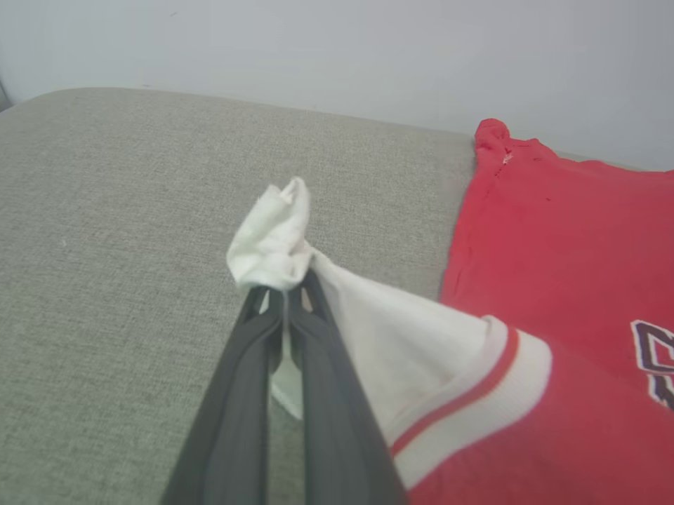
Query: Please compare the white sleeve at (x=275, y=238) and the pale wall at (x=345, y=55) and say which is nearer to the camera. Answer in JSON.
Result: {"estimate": "white sleeve"}
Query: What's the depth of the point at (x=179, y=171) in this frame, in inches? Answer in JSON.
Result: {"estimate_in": 9.4}
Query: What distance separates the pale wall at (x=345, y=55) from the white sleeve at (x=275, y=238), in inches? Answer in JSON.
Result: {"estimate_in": 19.1}
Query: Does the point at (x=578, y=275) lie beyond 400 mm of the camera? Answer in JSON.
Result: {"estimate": false}
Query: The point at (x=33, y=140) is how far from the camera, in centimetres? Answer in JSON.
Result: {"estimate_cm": 24.9}
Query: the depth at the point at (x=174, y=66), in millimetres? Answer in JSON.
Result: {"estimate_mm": 501}
